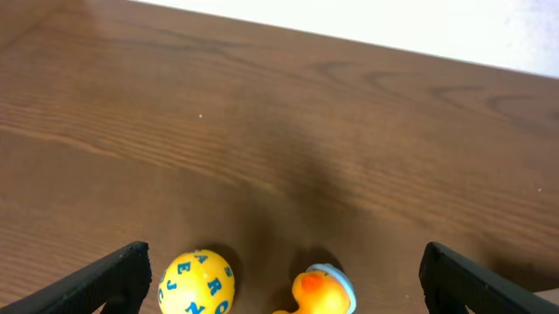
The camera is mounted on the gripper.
the yellow ball in-plane TCP correction (m):
left by 0.07 / down by 0.12
the yellow ball range from camera (m):
0.23
